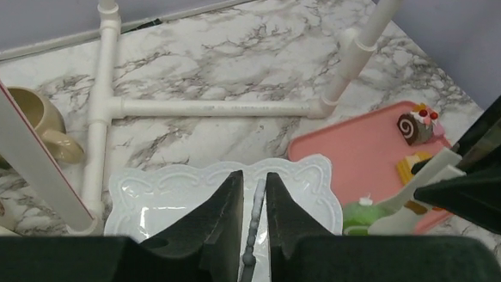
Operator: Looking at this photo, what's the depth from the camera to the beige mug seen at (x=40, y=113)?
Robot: 425 mm from the camera.
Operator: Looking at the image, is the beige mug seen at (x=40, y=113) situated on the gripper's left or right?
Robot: For the beige mug seen at (x=40, y=113), it's left.
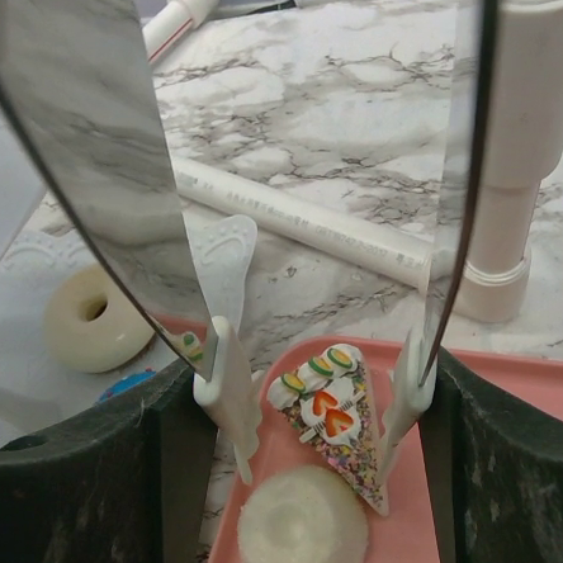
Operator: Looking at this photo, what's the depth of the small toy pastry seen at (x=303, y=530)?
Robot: 199 mm from the camera.
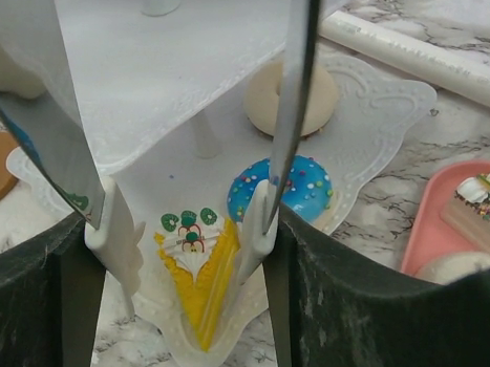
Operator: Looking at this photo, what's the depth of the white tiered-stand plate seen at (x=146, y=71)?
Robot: 192 mm from the camera.
